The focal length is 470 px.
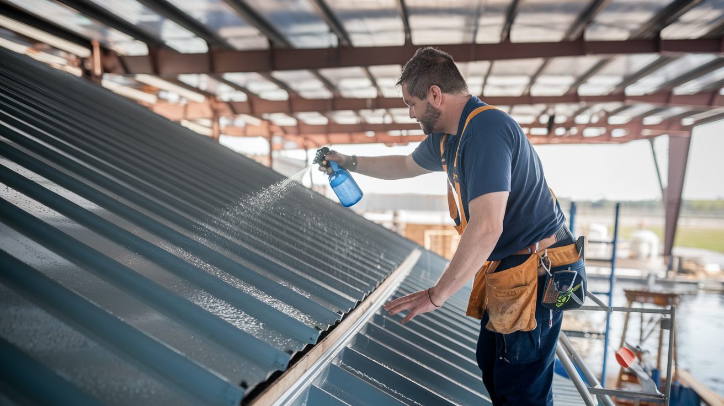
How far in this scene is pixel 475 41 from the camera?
33.1 feet

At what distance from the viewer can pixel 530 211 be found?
238cm

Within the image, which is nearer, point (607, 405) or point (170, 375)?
point (170, 375)

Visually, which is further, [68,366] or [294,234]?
[294,234]

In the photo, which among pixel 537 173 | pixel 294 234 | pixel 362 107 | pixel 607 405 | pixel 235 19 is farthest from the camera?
pixel 362 107

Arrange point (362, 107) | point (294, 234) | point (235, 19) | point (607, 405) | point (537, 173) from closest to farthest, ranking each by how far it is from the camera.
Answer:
point (537, 173), point (607, 405), point (294, 234), point (235, 19), point (362, 107)

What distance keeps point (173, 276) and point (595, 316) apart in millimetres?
16936

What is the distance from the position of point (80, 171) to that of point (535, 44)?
8.86 metres

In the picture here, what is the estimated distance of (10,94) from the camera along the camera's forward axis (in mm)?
3709

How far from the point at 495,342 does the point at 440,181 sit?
27347 millimetres

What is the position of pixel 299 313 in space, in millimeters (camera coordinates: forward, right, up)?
(2197, -295, -522)

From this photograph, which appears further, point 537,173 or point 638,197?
point 638,197

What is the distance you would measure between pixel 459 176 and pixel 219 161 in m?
3.48

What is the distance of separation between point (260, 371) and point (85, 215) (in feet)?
4.13

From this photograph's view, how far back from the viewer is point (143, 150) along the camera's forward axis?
13.2 feet

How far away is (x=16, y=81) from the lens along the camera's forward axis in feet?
13.9

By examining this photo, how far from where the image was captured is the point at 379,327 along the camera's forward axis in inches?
122

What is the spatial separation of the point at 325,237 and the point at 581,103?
12704 millimetres

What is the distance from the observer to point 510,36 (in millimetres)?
9625

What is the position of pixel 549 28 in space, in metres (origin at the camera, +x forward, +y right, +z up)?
(9.23, 3.71, 3.46)

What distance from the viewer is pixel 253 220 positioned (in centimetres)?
364

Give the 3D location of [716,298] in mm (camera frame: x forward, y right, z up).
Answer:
(18500, 14081, -3781)

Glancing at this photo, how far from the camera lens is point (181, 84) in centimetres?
1423
